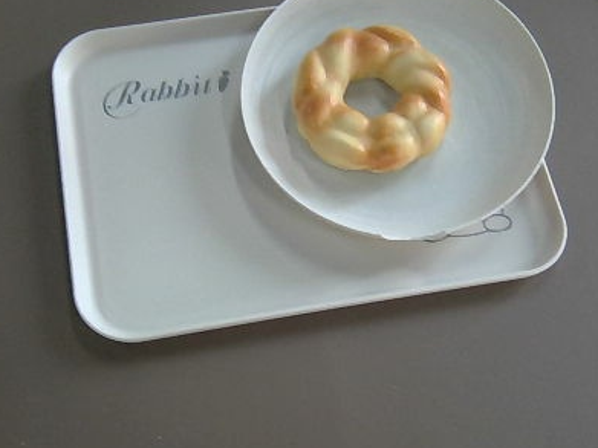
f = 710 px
Query: Which of the white plate located at (490,153) or the braided donut would need the larger backdrop to be photographed in full?
Result: the white plate
Query: If someone assumed the braided donut was exactly as large as the white plate located at (490,153), would they overestimate or underestimate the size of the braided donut?
Result: overestimate
